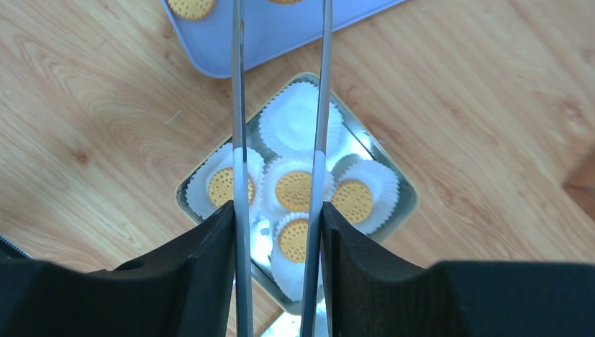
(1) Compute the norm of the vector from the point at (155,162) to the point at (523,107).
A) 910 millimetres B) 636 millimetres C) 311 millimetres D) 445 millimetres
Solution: D
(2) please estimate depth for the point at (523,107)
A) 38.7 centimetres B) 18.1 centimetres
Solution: A
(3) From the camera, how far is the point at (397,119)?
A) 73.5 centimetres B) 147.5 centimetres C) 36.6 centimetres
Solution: C
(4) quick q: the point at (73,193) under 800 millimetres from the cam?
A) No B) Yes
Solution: B
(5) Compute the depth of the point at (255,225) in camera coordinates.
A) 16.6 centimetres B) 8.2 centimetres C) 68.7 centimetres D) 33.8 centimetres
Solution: D
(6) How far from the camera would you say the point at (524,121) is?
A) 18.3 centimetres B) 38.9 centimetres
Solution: B
